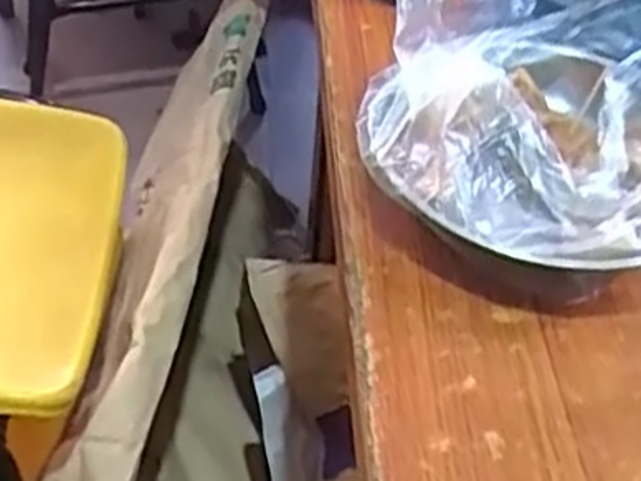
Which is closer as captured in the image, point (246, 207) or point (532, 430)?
point (532, 430)

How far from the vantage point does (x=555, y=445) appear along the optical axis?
44.5 cm

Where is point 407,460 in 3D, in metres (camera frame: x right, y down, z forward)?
(0.036, 0.090, 0.434)

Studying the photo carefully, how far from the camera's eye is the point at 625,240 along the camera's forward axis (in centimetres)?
48.5

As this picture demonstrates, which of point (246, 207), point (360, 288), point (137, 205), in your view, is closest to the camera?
point (360, 288)

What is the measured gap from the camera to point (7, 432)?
2.185 ft

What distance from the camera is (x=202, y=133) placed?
0.87m

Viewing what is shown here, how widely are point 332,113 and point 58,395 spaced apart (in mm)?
254

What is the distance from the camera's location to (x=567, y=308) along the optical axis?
49.8 cm

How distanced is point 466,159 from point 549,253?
6.1cm

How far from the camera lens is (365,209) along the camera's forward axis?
555 millimetres

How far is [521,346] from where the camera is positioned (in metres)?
0.48

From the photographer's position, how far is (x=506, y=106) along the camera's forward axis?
50.4 cm

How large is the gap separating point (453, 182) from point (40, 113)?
0.49 m

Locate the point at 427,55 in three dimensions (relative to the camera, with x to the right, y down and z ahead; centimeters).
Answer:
(5.9, -10.2, 56.8)

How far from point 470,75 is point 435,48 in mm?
25

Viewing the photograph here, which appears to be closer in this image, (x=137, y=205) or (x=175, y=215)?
(x=175, y=215)

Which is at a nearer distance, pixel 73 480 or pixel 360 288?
pixel 360 288

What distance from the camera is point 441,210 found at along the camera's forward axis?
488 millimetres

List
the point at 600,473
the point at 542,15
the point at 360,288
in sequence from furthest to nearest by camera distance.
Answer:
1. the point at 542,15
2. the point at 360,288
3. the point at 600,473

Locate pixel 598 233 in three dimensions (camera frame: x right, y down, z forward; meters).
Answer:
(0.130, -0.003, 0.487)

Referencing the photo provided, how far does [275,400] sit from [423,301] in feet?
1.28

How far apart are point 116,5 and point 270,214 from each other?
1.264 feet
